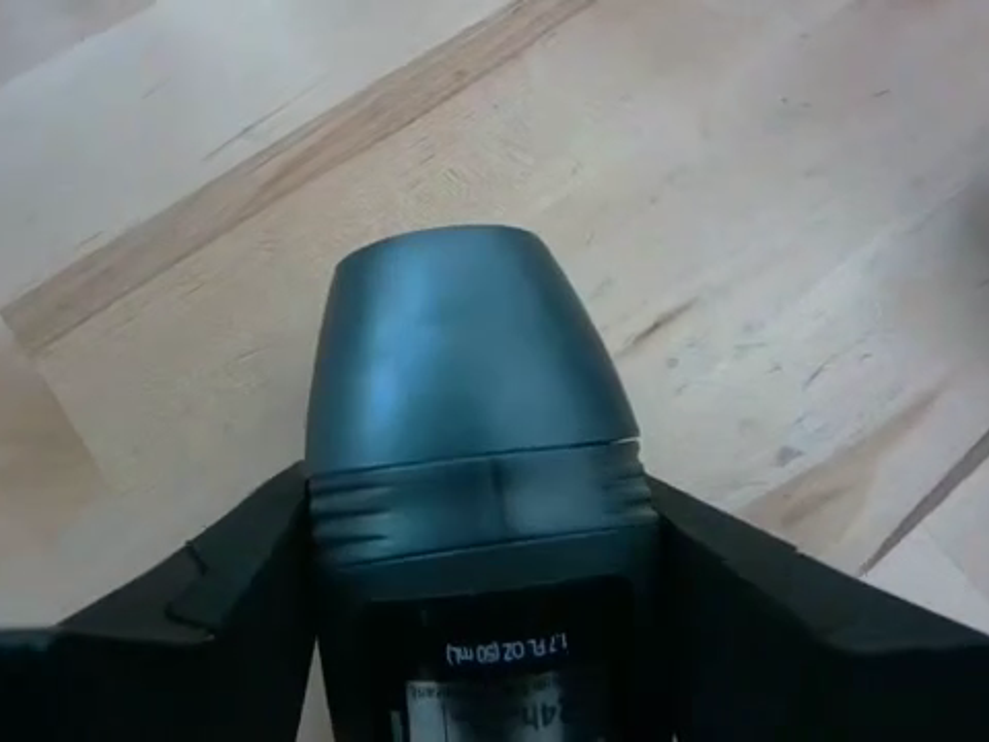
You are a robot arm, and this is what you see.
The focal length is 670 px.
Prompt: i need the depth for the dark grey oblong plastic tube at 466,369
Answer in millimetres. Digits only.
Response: 80

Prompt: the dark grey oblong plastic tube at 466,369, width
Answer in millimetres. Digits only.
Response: 37

